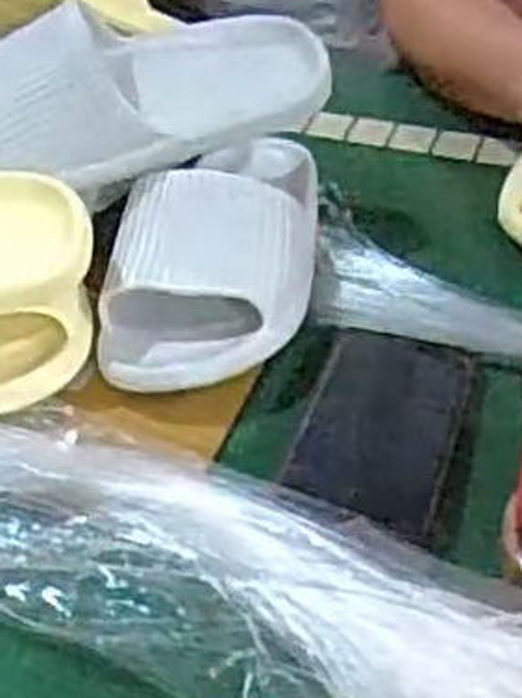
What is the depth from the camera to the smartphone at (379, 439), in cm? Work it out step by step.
Opposite edges: (447, 347), (376, 522)
Real span across the view: about 9.4 cm
Span in pixels = sqrt((447 - 376)^2 + (522 - 347)^2) = 189 px
Focal length: about 1210 px
Distance from the camera = focal length * real span / span in pixels = 1210 * 9.4 / 189 = 60.2 cm
